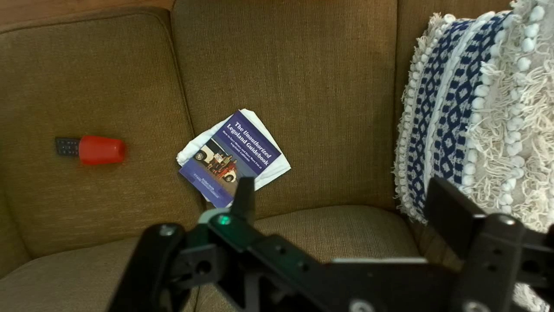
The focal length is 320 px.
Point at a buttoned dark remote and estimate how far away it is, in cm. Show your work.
Pixel: (66, 147)
Opposite edges: (55, 146), (79, 148)
Size in the image = sqrt((79 - 55)^2 + (148 - 146)^2) = 24 px
True size: about 6.4 cm
Distance = focal length * true size / size in the image = 320 * 6.4 / 24 = 85.3 cm
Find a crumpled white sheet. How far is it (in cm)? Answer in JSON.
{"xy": [275, 169], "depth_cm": 82.1}
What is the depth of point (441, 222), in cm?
14.4
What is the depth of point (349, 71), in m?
0.778
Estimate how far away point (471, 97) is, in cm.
51.3
